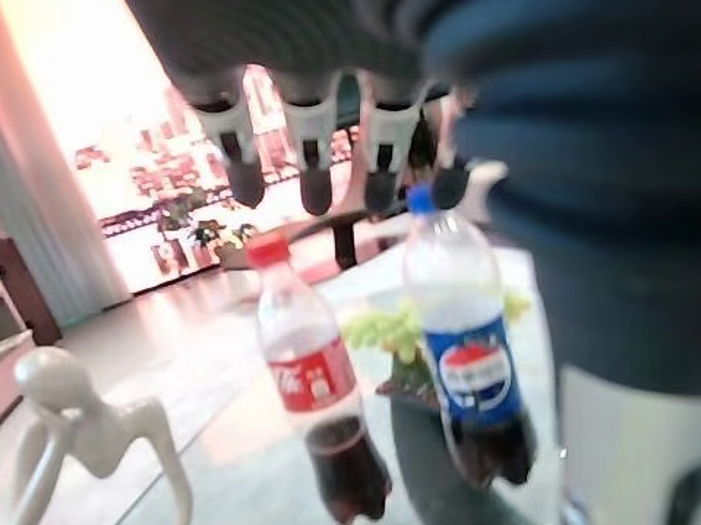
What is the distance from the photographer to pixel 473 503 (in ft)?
1.041

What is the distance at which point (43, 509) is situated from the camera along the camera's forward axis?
0.874 ft

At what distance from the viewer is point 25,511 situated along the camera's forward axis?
10.26 inches

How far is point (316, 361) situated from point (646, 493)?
0.242 meters

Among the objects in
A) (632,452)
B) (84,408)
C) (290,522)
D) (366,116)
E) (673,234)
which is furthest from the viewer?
(290,522)

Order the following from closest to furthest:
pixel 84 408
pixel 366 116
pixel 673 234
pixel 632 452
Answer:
pixel 673 234
pixel 632 452
pixel 366 116
pixel 84 408

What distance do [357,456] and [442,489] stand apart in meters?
0.075

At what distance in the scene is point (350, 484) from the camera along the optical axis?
0.327m

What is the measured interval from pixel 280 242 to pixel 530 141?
0.874 ft

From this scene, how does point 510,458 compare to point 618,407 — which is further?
point 510,458

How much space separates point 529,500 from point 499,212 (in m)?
0.321

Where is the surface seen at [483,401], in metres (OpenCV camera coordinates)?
(0.095, 0.100, 0.315)

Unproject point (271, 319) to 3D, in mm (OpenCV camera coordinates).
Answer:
(-56, 41, 316)

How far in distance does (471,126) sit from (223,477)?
0.462 metres

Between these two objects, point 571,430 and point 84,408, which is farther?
point 84,408

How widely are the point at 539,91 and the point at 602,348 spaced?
33mm

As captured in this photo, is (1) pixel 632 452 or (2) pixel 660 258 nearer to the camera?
(2) pixel 660 258

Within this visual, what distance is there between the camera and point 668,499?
0.081m

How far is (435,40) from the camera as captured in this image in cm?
6.5

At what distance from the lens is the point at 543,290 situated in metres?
0.064

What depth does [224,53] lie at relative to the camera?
94 mm

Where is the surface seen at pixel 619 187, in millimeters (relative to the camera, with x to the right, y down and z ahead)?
(28, -8, 49)

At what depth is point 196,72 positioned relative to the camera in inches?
3.94
